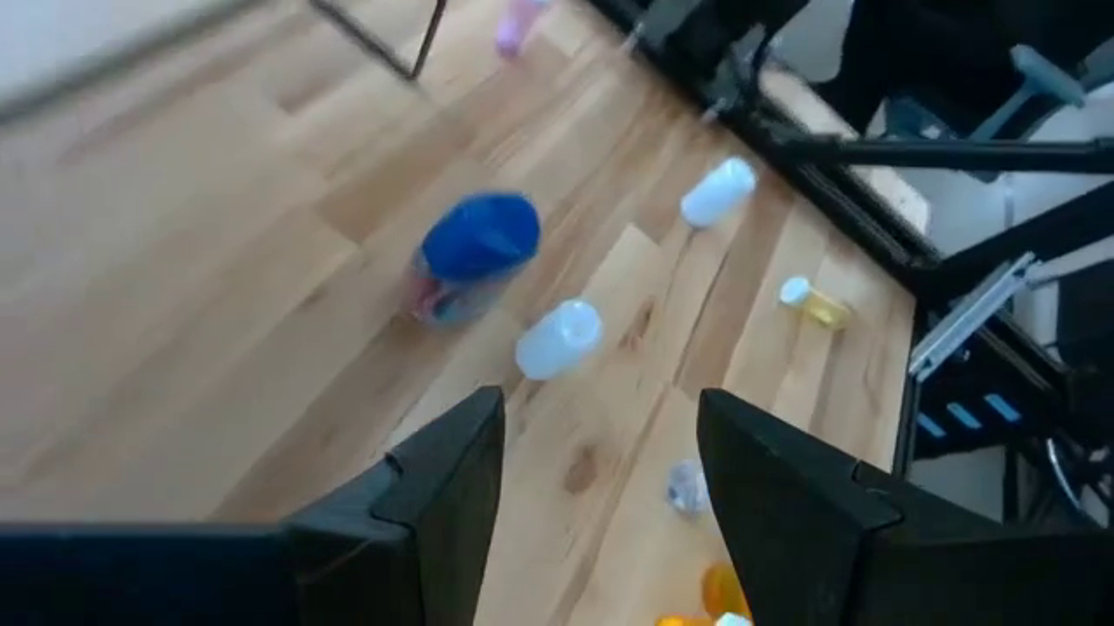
### Starting a slow upward pan at the bottom of the picture, which would a viewer see before the other: the small white bottle at pixel [563, 338] or the blue bottle at pixel [481, 242]?
The small white bottle.

### If this photo were flipped upside down, would the blue bottle at pixel [481, 242] appear above the small white bottle at pixel [563, 338]?
No.

